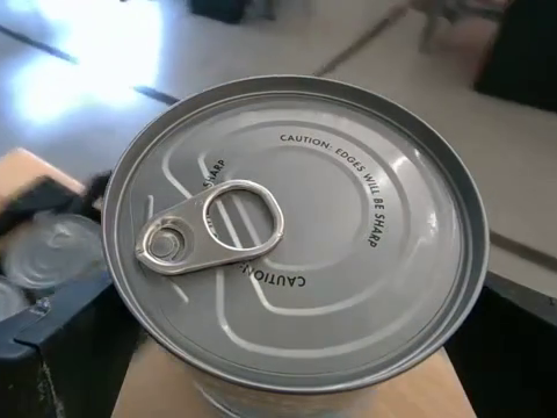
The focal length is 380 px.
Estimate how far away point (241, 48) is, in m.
2.76
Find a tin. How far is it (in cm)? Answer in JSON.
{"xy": [56, 253], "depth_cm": 37.8}
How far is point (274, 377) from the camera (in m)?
0.07
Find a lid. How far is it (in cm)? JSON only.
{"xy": [311, 319], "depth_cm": 7.7}
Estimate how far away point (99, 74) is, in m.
2.56
